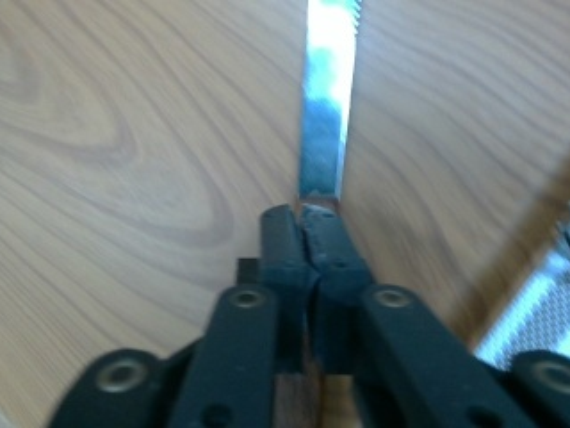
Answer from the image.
Operator: What is the distance between the camera and the spot at pixel (127, 250)?
Robot: Approx. 135 mm
Operator: What is the distance between the camera and the spot at pixel (373, 131)?
Robot: Approx. 125 mm
Operator: What is the distance between the camera and the brown wooden tray seen at (65, 161)?
Robot: Approx. 139 mm
